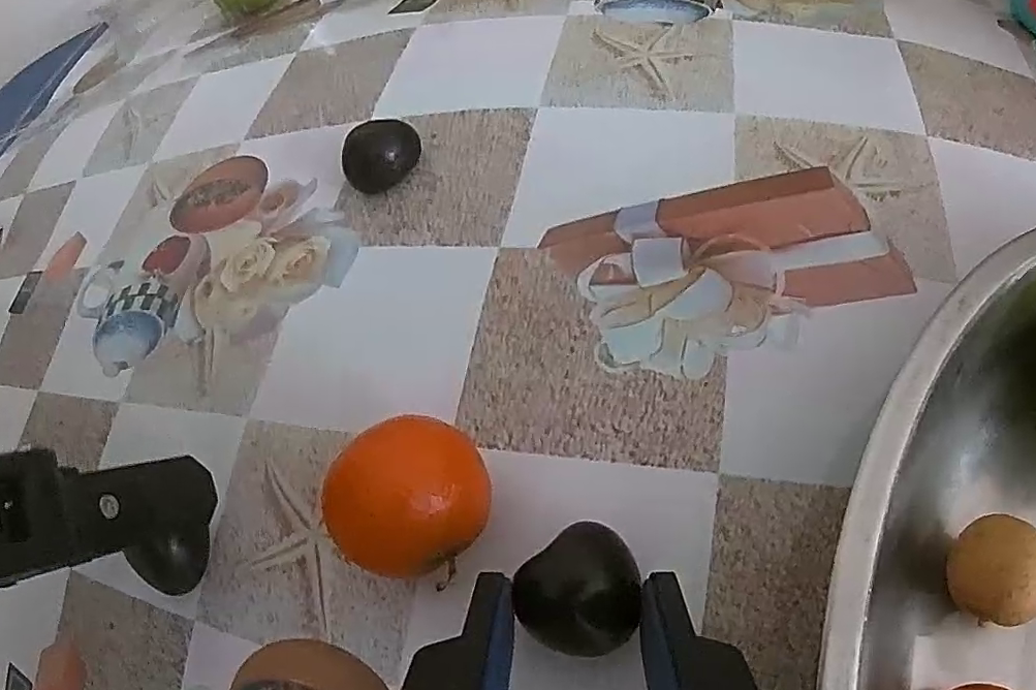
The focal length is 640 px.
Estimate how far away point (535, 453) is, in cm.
15.2
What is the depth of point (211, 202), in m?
0.21
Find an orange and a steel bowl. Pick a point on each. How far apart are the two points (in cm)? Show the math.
Orange: at (408, 491), depth ~ 11.9 cm
Steel bowl: at (947, 439), depth ~ 12.0 cm
Gap across the image ~ 11.4 cm
Depth gap = 12.0 - 11.9 = 0.1 cm
Distance = sqrt(gap across the image**2 + depth gap**2) = sqrt(11.4**2 + 0.1**2) = 11.4 cm
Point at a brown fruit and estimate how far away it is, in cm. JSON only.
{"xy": [999, 565], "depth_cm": 10.4}
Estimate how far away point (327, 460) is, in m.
0.16
